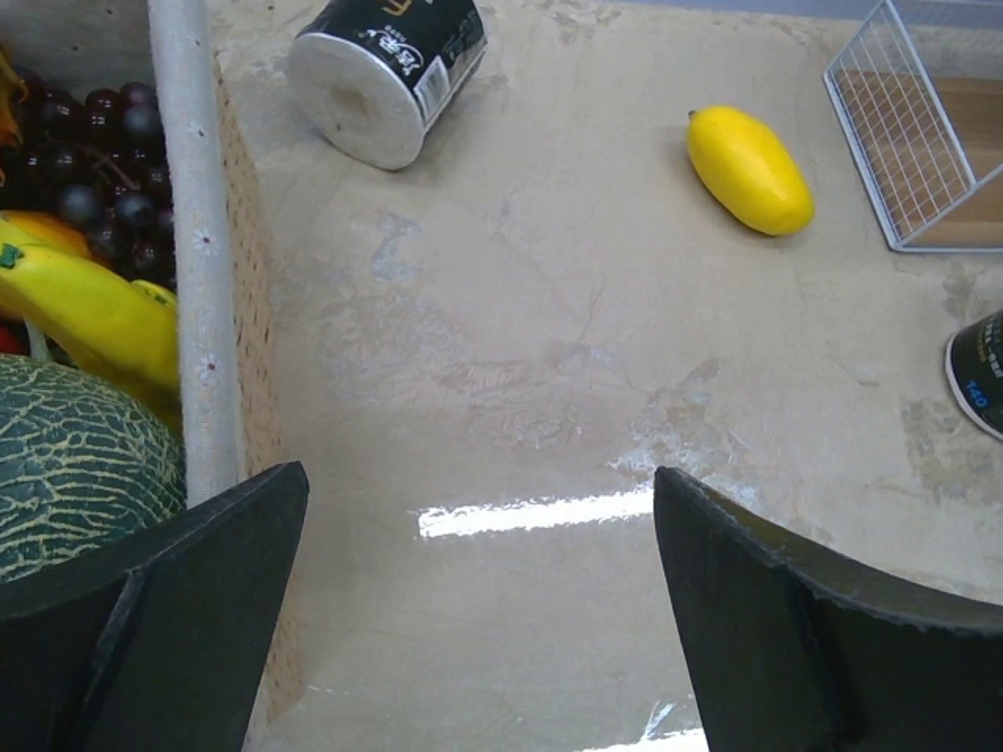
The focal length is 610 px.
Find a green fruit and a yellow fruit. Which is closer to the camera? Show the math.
Green fruit: at (91, 469), depth ≈ 16.9 cm
Yellow fruit: at (740, 160), depth ≈ 45.1 cm
Depths: 16.9 < 45.1
Answer: green fruit
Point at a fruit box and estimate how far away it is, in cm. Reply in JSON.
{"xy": [88, 46], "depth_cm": 31.2}
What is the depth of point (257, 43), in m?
0.473
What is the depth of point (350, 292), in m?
0.411
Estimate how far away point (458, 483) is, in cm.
37.7
